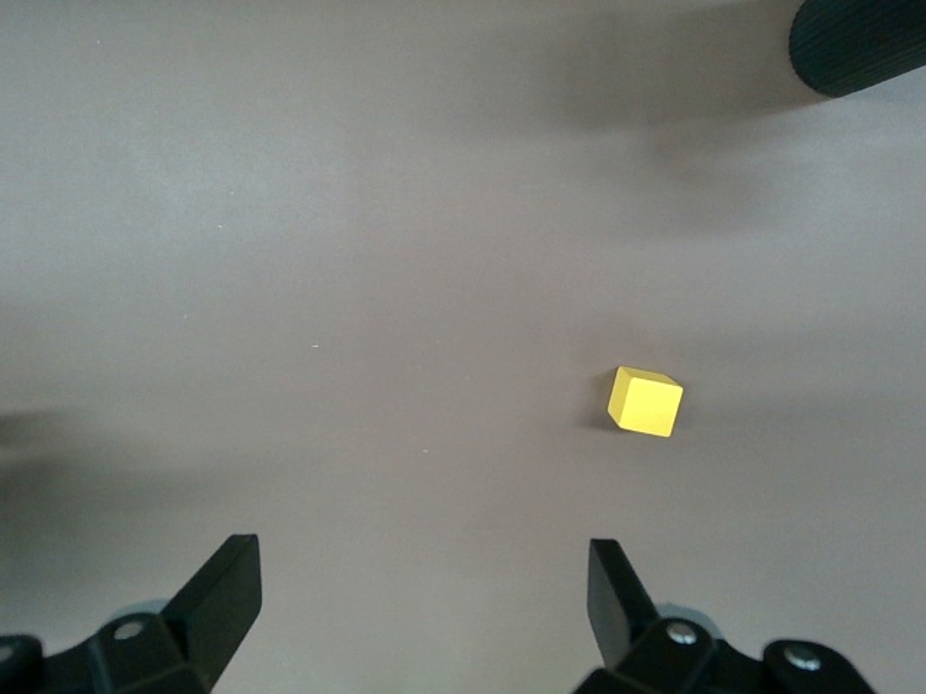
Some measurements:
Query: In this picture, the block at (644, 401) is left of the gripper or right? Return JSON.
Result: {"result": "right"}
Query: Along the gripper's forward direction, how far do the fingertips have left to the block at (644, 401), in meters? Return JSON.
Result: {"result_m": 0.34}
